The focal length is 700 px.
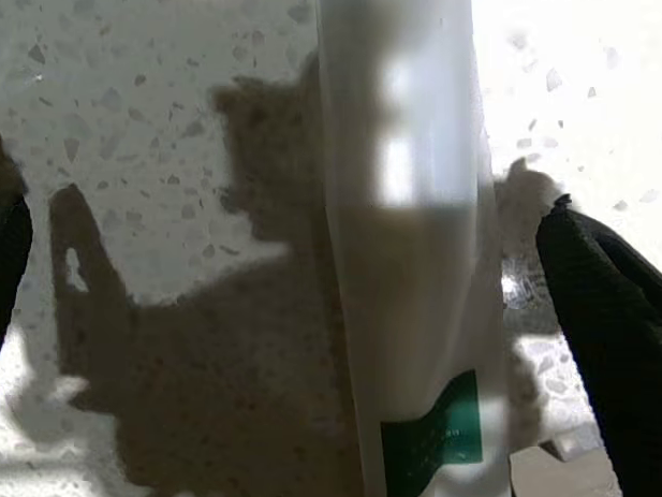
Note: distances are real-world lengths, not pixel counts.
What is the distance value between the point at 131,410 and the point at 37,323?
3.2cm

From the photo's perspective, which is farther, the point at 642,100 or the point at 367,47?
the point at 642,100

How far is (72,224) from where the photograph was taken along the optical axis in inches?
5.75

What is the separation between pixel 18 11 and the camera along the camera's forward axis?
0.415ft

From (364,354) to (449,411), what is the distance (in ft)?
0.101

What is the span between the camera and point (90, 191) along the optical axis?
143mm

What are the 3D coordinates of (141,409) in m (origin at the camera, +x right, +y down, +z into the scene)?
(-0.047, 0.040, 0.169)

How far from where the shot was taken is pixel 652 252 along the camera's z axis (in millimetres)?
158

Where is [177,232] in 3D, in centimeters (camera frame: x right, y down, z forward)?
(-3.3, -0.4, 14.9)

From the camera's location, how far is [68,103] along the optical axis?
13.5cm

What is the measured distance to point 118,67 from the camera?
0.435 feet

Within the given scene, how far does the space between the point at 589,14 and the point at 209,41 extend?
7.0 centimetres

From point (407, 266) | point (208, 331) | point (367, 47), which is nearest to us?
point (367, 47)

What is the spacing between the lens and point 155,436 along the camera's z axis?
17.3 cm

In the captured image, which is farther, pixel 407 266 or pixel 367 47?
pixel 407 266

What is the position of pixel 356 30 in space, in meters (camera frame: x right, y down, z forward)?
(0.004, -0.035, 0.115)

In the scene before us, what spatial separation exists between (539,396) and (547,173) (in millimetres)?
57

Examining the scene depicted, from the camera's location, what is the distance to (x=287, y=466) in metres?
0.180

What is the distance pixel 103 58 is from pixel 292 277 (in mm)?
61

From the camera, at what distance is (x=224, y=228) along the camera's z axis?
14.9cm

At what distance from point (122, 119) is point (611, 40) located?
0.094m

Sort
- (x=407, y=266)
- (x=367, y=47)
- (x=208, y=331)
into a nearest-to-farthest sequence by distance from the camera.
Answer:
1. (x=367, y=47)
2. (x=407, y=266)
3. (x=208, y=331)

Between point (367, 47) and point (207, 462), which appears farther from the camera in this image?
point (207, 462)
